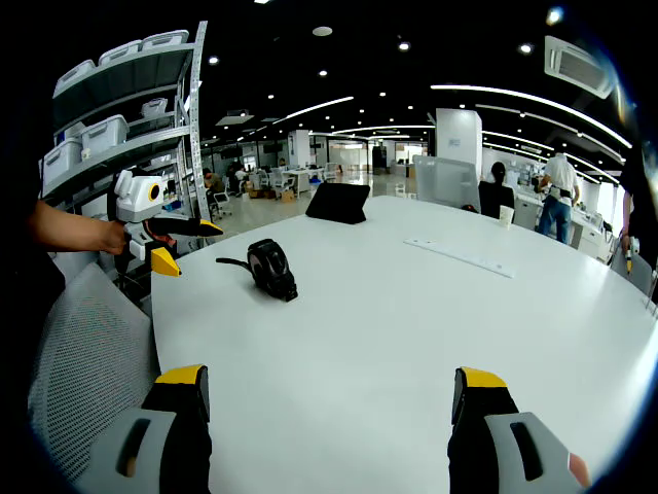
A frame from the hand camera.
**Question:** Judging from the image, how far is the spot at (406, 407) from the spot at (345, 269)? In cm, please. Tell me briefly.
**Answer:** That's roughly 28.6 centimeters.

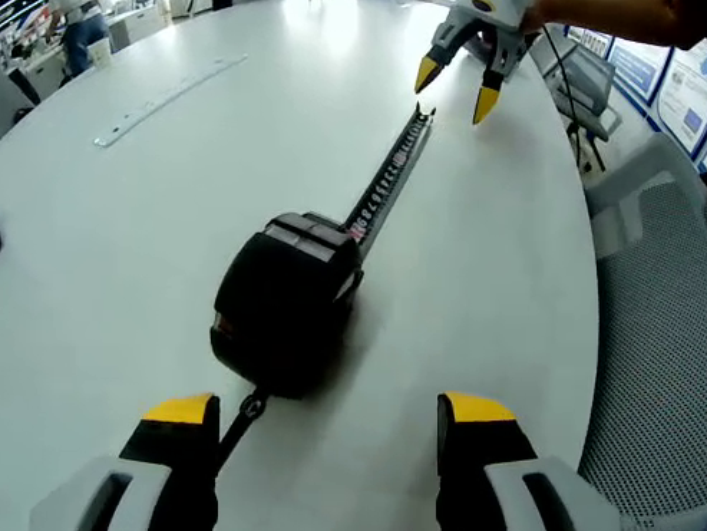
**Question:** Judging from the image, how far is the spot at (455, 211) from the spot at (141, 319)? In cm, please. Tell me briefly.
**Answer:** That's roughly 27.2 centimeters.

